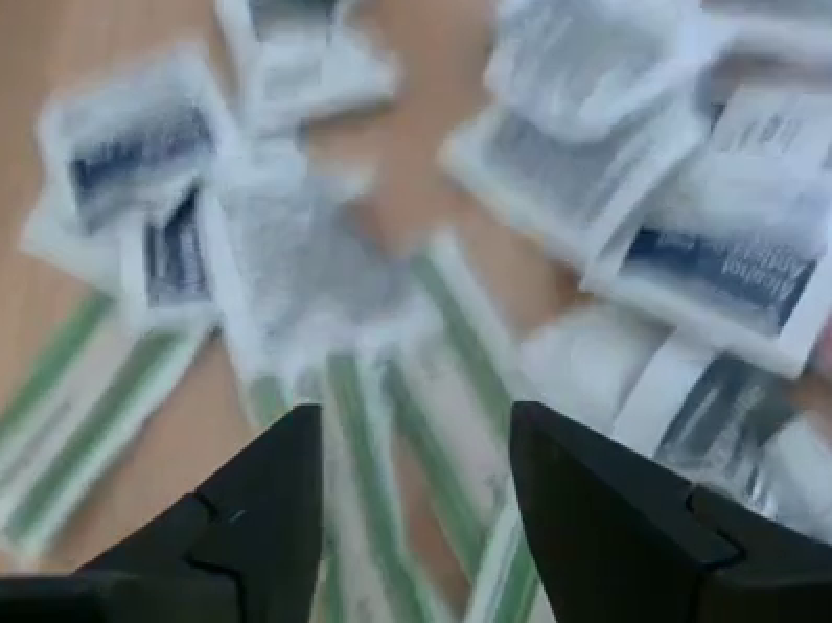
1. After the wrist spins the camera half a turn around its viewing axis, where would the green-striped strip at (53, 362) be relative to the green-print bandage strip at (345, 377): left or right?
right
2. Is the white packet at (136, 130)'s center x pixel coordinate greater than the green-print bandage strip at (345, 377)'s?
no
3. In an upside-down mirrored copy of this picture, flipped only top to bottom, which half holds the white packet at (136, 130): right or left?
left
